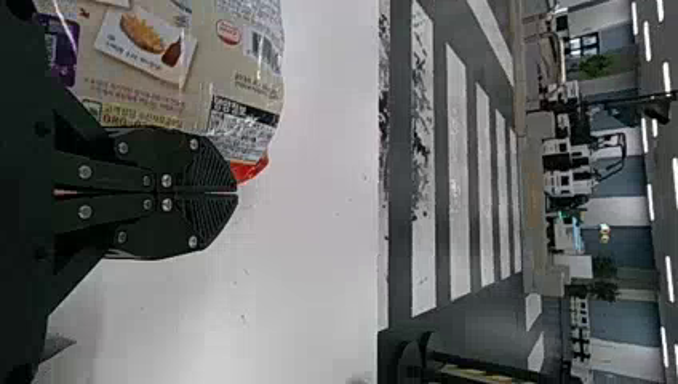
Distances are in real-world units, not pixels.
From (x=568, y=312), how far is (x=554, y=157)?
6605 millimetres

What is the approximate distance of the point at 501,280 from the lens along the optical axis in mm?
4322

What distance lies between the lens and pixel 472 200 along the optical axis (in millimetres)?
3468

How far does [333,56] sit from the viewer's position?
0.408 meters

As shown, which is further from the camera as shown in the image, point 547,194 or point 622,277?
point 622,277

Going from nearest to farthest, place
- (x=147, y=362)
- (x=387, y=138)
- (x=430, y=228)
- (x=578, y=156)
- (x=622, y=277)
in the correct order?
(x=147, y=362) < (x=387, y=138) < (x=430, y=228) < (x=578, y=156) < (x=622, y=277)

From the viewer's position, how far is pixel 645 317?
34.392 feet

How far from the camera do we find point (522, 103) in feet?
19.146

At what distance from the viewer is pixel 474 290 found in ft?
11.061

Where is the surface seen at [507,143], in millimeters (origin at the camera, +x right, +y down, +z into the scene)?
(2423, -703, 5137)

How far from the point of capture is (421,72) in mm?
2583

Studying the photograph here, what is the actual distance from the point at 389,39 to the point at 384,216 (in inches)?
44.25

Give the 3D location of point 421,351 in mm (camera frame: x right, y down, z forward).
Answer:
(513, 1073, 2307)

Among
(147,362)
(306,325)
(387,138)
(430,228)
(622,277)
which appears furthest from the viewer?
(622,277)

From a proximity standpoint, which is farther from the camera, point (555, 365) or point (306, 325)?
point (555, 365)

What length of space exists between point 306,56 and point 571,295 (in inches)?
553.53

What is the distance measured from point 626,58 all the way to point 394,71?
1345.3 centimetres

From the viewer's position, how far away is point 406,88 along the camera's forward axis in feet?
7.726

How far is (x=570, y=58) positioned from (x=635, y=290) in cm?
806.5

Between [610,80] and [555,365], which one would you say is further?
[610,80]

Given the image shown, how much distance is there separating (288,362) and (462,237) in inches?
121.69

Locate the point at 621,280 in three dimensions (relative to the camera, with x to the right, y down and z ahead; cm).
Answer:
(874.5, 285.6, 1087.3)

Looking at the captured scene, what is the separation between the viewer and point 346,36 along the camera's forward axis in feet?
1.422
